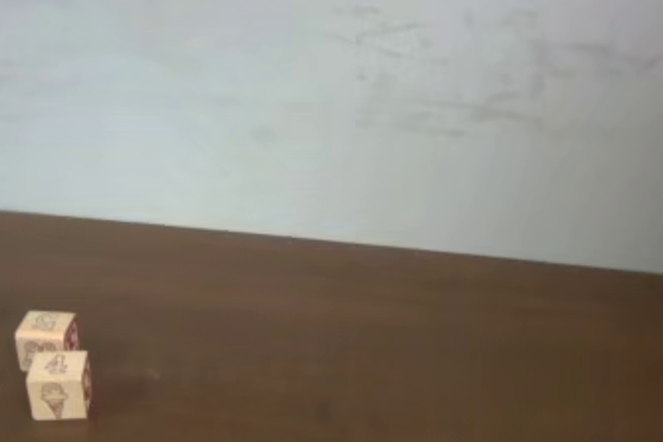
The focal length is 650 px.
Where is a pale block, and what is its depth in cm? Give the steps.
Position in the image: (60, 379)
Edge pixels: (56, 354), (61, 419)
Size in the image = sqrt((61 - 56)^2 + (419 - 354)^2) = 65 px
True size ≈ 3.8 cm
Depth = focal length * true size / size in the image = 650 * 3.8 / 65 = 38.0 cm
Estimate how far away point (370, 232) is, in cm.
62.6
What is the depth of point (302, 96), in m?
0.567
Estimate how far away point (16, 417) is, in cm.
37.7
